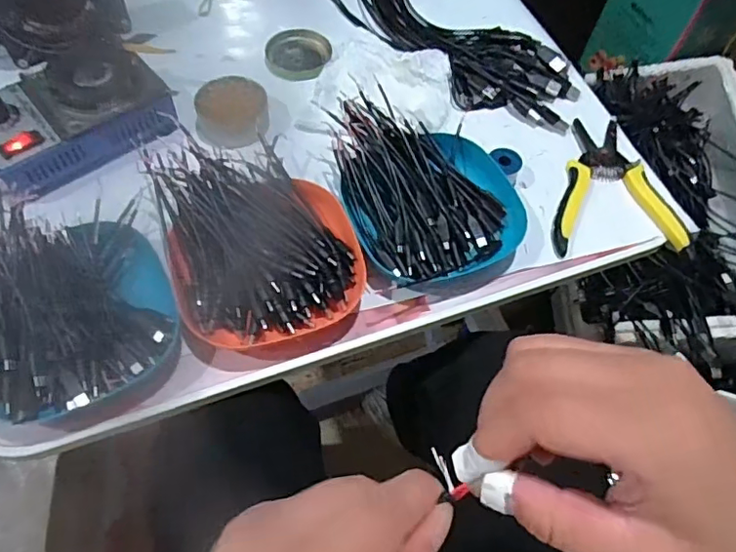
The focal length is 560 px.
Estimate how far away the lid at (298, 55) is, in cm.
58.1
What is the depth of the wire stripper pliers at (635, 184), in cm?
50.4
